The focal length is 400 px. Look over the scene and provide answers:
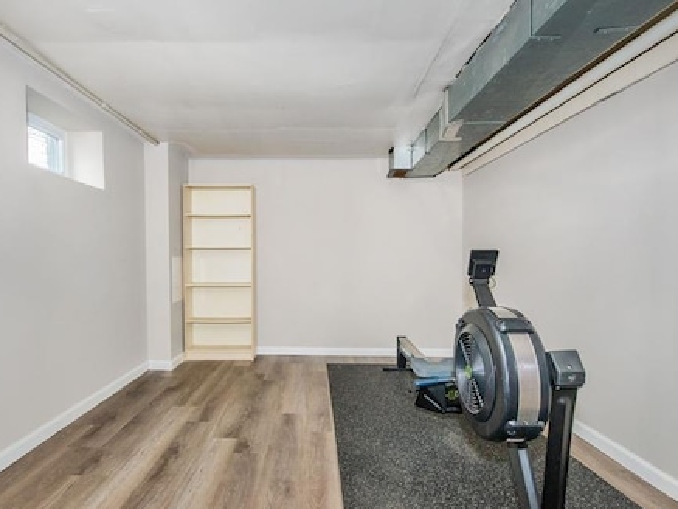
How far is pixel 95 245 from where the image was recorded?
118 inches

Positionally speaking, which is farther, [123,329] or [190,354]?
[190,354]

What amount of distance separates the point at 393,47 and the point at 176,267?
3.08 meters

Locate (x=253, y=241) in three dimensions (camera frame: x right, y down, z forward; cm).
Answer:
(-97, -14, 444)

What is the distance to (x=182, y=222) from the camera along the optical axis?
439 cm

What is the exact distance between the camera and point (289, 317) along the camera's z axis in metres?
4.70

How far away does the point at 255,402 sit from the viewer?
3.11m

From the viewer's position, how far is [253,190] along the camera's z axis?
14.5ft

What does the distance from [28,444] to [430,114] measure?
3539 millimetres

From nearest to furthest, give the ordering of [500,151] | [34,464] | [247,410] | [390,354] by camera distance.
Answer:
[34,464] → [247,410] → [500,151] → [390,354]

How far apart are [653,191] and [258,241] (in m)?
3.58

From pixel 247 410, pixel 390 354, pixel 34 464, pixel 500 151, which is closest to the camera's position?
pixel 34 464

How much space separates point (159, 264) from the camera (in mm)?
3962

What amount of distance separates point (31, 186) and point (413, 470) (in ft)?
9.00

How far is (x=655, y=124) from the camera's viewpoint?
2.18 m

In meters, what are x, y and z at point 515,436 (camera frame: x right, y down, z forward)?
(0.64, 0.67, 1.50)

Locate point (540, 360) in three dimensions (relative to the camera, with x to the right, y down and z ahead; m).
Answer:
(0.73, 0.39, 1.50)

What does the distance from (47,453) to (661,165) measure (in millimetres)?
3682

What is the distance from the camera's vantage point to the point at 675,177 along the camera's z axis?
2055 mm

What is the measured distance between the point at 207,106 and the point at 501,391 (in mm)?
2711

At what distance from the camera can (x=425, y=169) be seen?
4126 millimetres

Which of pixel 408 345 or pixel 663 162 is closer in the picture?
pixel 663 162

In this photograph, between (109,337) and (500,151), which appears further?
(500,151)
